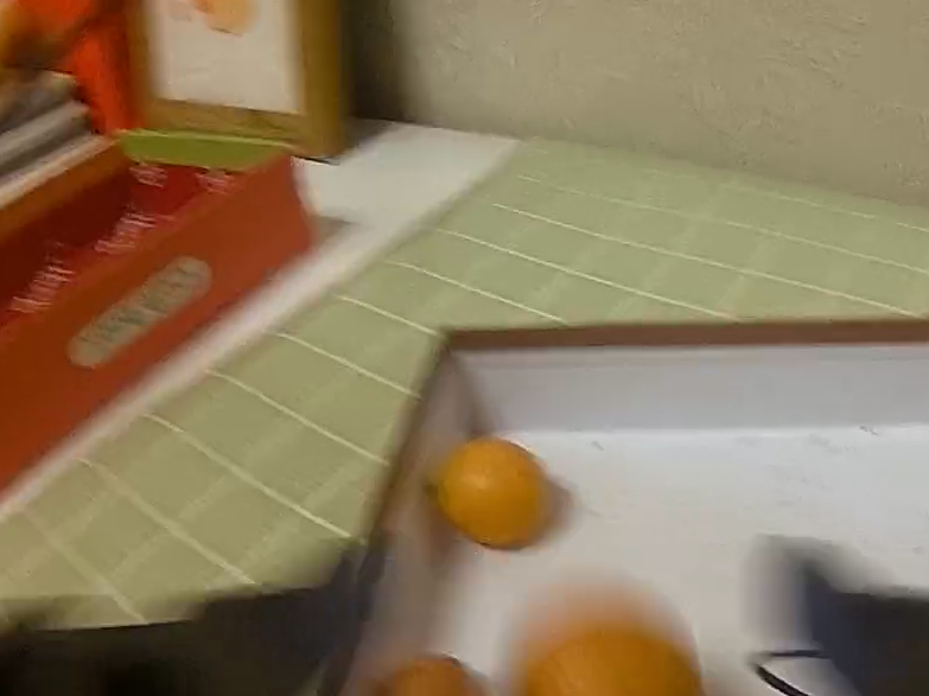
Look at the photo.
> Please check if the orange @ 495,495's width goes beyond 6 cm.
No
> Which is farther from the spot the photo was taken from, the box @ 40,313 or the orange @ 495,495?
The box, by depth.
